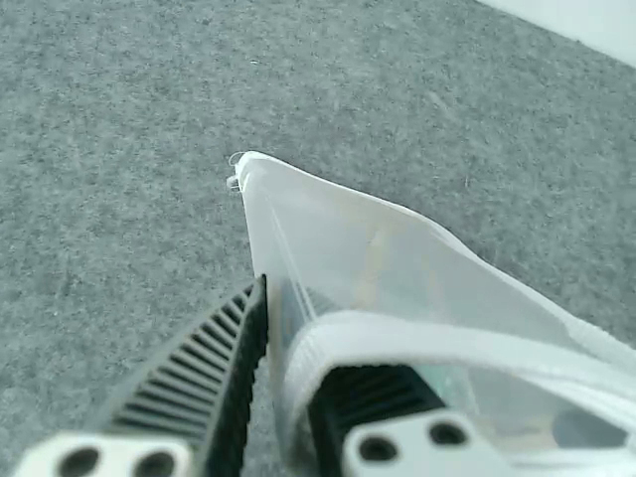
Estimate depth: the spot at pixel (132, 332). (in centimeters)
Somewhere near 25.5 cm.

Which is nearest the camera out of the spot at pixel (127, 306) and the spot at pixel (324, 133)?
the spot at pixel (127, 306)

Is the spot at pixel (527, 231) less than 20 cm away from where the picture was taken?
No.

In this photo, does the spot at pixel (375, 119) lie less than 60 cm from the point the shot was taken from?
Yes.

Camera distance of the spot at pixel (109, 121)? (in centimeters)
I'd estimate 28.9 cm.

